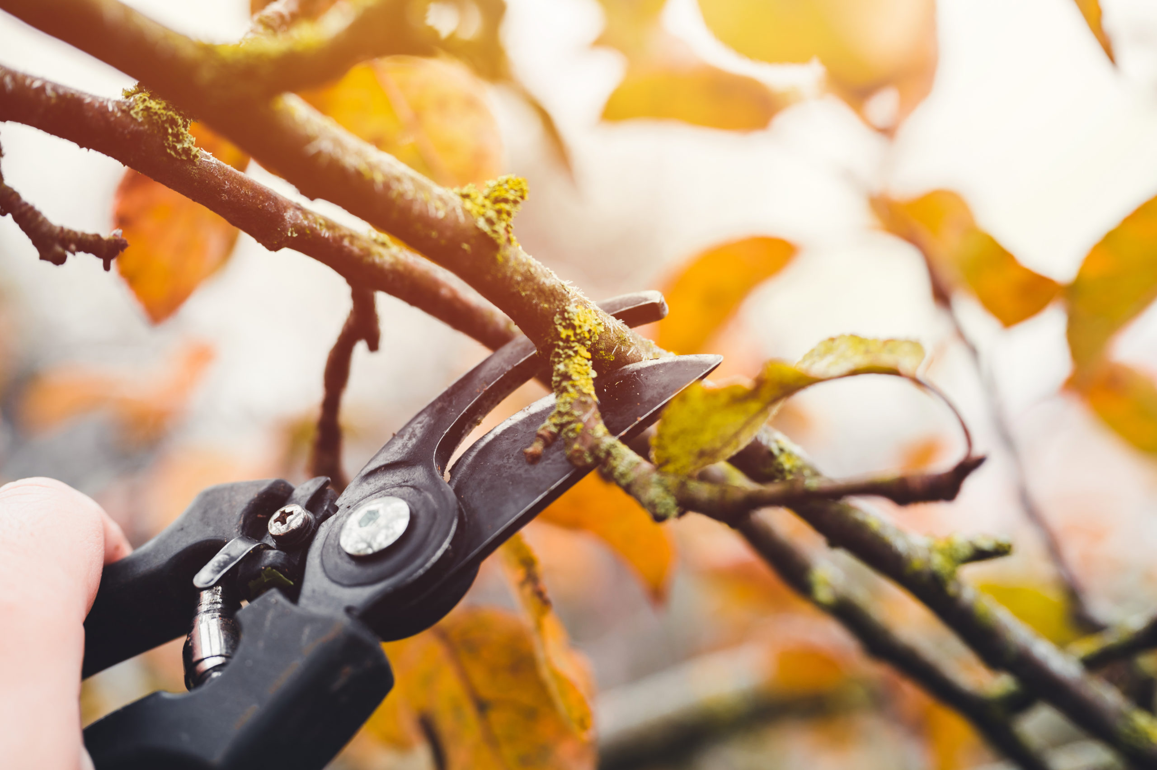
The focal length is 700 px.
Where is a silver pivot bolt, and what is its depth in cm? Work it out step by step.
Location: (375, 526)
Endpoints: (341, 548), (408, 504)
Span in pixels = sqrt((408 - 341)^2 + (548 - 504)^2) = 80 px
Actual span ≈ 1.4 cm
Distance from the camera = focal length * actual span / span in pixels = 700 * 1.4 / 80 = 12.2 cm
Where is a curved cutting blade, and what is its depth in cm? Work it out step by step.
Location: (540, 483)
Endpoints: (450, 571), (716, 356)
Span in pixels = sqrt((716 - 450)^2 + (571 - 356)^2) = 342 px
Actual span ≈ 5.6 cm
Distance from the camera = focal length * actual span / span in pixels = 700 * 5.6 / 342 = 11.5 cm
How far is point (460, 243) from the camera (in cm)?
10.4
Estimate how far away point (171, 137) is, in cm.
9.0
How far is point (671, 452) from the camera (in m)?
0.10
